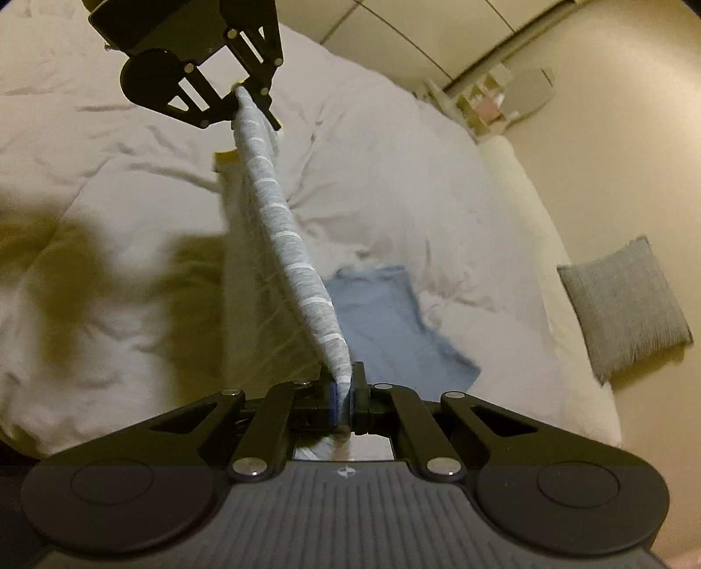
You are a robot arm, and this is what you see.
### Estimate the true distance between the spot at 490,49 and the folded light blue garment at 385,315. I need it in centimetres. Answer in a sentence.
The direct distance between the spot at 490,49 and the folded light blue garment at 385,315 works out to 191.0 centimetres.

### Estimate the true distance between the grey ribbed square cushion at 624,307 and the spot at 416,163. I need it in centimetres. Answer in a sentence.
The direct distance between the grey ribbed square cushion at 624,307 and the spot at 416,163 works out to 73.5 centimetres.

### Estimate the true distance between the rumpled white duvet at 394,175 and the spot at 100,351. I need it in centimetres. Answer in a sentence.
The direct distance between the rumpled white duvet at 394,175 and the spot at 100,351 works out to 64.9 centimetres.

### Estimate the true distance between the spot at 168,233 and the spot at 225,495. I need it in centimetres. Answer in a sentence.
The direct distance between the spot at 168,233 and the spot at 225,495 works out to 42.3 centimetres.

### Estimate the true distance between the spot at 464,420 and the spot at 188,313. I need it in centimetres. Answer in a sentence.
The direct distance between the spot at 464,420 and the spot at 188,313 works out to 36.4 centimetres.

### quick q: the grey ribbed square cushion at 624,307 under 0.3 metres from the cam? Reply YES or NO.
NO.

